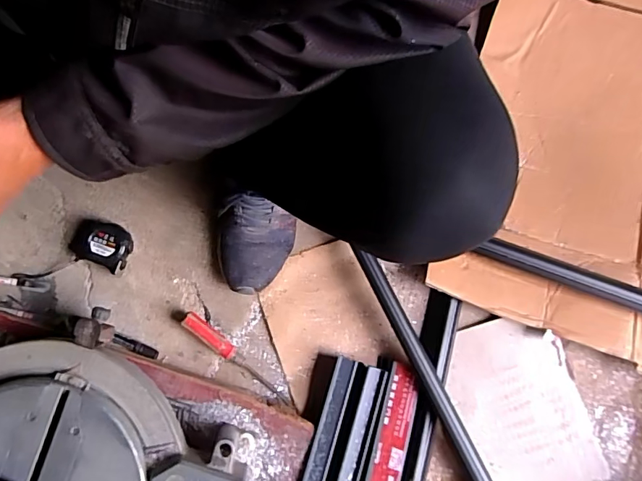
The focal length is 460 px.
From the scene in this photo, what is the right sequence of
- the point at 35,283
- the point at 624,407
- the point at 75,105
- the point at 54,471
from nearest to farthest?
1. the point at 75,105
2. the point at 54,471
3. the point at 35,283
4. the point at 624,407

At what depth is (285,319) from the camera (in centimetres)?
68.1

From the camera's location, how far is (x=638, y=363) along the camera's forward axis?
682 millimetres

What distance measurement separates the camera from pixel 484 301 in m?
0.68

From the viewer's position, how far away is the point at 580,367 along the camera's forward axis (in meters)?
0.72

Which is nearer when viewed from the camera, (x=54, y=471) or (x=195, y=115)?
(x=195, y=115)

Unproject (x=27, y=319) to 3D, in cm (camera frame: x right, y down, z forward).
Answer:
(-42.1, 11.3, 62.1)

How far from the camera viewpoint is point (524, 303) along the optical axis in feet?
2.27

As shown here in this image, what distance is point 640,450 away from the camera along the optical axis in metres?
0.70

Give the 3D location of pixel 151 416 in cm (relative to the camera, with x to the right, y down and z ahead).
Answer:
(-21.1, 21.5, 56.4)

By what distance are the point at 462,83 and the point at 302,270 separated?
0.44 metres

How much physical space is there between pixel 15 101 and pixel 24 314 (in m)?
0.47

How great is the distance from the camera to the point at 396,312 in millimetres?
667

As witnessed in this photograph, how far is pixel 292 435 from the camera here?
2.079 ft

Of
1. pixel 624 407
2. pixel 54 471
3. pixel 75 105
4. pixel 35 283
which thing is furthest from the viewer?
pixel 624 407

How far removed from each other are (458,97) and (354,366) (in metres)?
0.45

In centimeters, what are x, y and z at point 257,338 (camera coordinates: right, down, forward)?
(-9.7, 14.0, 67.5)

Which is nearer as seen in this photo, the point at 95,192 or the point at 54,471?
the point at 54,471

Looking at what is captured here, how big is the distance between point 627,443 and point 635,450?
1.2 cm

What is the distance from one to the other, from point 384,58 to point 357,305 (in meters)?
0.47

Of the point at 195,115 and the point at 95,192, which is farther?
the point at 95,192

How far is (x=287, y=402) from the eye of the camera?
2.177ft

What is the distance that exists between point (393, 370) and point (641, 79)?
0.61m
